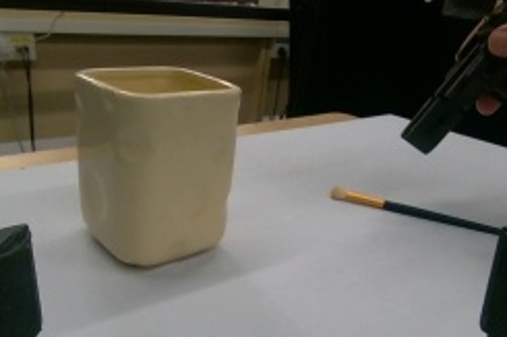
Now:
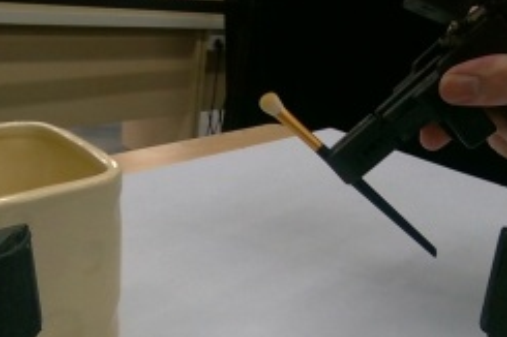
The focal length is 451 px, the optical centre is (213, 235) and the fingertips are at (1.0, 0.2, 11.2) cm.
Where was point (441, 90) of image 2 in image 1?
[490, 45]
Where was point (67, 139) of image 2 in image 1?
[198, 76]
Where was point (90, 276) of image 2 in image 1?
[216, 161]
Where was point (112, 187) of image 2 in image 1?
[235, 99]
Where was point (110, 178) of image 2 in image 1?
[234, 92]
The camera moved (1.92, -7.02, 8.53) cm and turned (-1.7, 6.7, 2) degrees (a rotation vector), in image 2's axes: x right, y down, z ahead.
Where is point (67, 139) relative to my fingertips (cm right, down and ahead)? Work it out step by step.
In image 1: (198, 76)
Lens distortion: small
Without the rotation = (198, 76) rotated by (1.7, -6.7, -2) degrees = (138, 60)
Shift in y = 60 - 139 = -79 px
Pixels from centre = 60 - 235 = -175 px
Depth = (focal length * move down - pixels from centre * move ahead) / shift = (451 * (-7.02) - (-175) * 8.53) / (-79) = (-3166.02 - (-1492.75)) / (-79) = -1673.27 / (-79) = 21.2 cm
Right of the camera = (x - centre x) * depth / focal length = (67 - 213) * 21.2 / 451 = -6.9 cm
Down from the camera = (y - centre y) * depth / focal length = (139 - 235) * 21.2 / 451 = -4.5 cm
Offset = (right, down, depth) - fingertips = (-6.9, -4.5, 21.2) - (1.0, 0.2, 11.2) = (-7.9, -4.7, 10.0) cm
Between the fingers? no
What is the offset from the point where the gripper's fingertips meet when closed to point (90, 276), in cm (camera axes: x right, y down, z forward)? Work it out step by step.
In image 1: (216, 161)
Lens distortion: small
Without the rotation = (216, 161) rotated by (1.7, -6.7, -2) degrees = (160, 148)
Shift in y = 148 - 276 = -128 px
Pixels from centre = 148 - 235 = -87 px
Depth = (focal length * move down - pixels from centre * move ahead) / shift = (451 * (-7.02) - (-87) * 8.53) / (-128) = (-3166.02 - (-742.11)) / (-128) = -2423.91 / (-128) = 18.9 cm
Right of the camera = (x - centre x) * depth / focal length = (90 - 213) * 18.9 / 451 = -5.2 cm
Down from the camera = (y - centre y) * depth / focal length = (276 - 235) * 18.9 / 451 = 1.7 cm
Offset = (right, down, depth) - fingertips = (-5.2, 1.7, 18.9) - (1.0, 0.2, 11.2) = (-6.2, 1.5, 7.7) cm
Between the fingers? no
